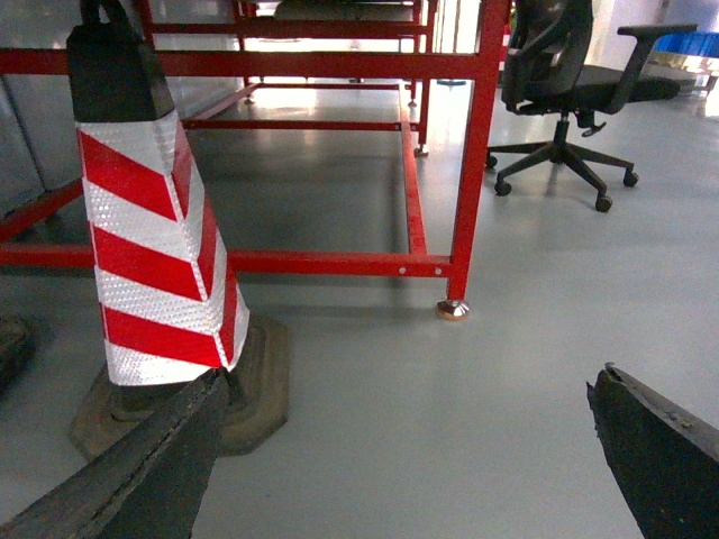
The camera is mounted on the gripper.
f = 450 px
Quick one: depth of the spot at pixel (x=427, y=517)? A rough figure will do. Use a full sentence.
Looking through the camera, the spot at pixel (x=427, y=517) is about 27 inches away.
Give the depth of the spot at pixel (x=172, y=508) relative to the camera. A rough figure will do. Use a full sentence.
Along the camera's viewing axis, the spot at pixel (x=172, y=508) is 3 inches out.
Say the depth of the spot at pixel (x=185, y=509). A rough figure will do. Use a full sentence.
From where the picture was taken, the spot at pixel (x=185, y=509) is about 3 inches away.
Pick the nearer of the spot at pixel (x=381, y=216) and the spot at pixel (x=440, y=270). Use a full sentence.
Checking the spot at pixel (x=381, y=216) against the spot at pixel (x=440, y=270), the one with less depth is the spot at pixel (x=440, y=270).
